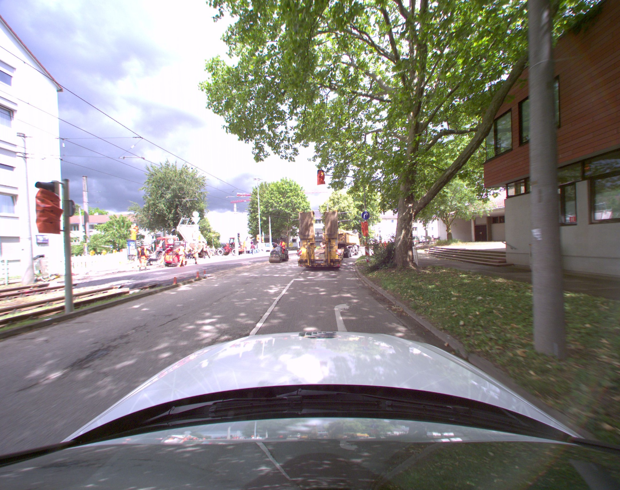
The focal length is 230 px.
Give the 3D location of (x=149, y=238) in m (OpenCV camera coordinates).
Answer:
(-38.42, -1.08, 54.01)

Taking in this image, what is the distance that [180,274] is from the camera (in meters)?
13.3

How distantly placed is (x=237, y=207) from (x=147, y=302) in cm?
2426

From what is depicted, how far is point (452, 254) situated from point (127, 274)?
70.7ft

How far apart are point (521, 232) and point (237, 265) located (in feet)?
57.1

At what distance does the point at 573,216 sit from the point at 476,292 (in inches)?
264

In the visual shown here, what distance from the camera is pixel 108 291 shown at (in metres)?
9.17

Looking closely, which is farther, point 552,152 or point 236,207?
point 236,207

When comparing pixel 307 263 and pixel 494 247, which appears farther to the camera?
pixel 494 247

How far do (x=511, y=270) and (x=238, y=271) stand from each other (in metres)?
13.3

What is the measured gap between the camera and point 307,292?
7539mm

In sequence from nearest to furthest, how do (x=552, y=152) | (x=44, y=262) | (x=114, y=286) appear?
(x=552, y=152) < (x=114, y=286) < (x=44, y=262)

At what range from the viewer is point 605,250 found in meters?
7.62

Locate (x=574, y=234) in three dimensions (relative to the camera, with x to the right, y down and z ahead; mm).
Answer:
(9529, -346, 8507)

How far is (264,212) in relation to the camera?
4545 centimetres

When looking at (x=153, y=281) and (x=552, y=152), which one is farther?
(x=153, y=281)

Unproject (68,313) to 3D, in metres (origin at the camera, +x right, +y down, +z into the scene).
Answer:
(-5.90, 1.65, 5.56)

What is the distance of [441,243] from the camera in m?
26.5

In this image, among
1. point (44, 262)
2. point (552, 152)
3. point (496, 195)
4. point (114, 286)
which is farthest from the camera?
point (496, 195)

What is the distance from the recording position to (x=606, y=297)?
16.9ft

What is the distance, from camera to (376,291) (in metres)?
7.49

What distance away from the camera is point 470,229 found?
36.3m

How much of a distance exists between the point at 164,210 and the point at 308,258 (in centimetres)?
4276
